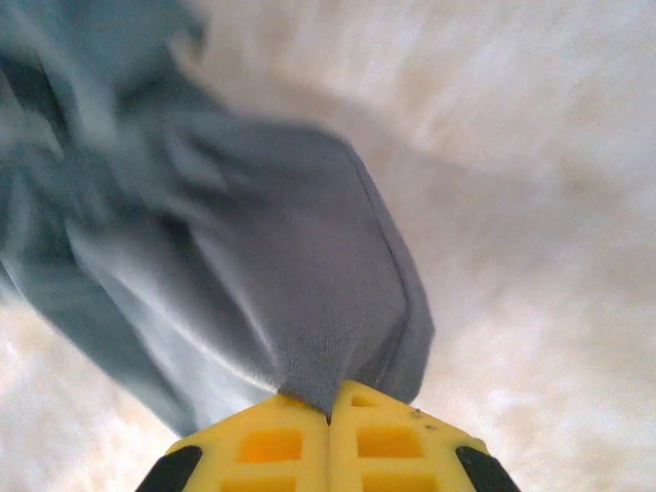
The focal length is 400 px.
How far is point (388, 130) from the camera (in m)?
0.295
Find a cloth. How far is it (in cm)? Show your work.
Pixel: (128, 210)
Edge pixels: (83, 349), (275, 123)
Size in pixels = sqrt((275 - 83)^2 + (349 - 123)^2) = 297 px
Physical size ≈ 22.2 cm
Depth = focal length * physical size / size in pixels = 400 * 22.2 / 297 = 29.9 cm
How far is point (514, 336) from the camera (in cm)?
24.4
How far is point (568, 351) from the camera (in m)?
0.236
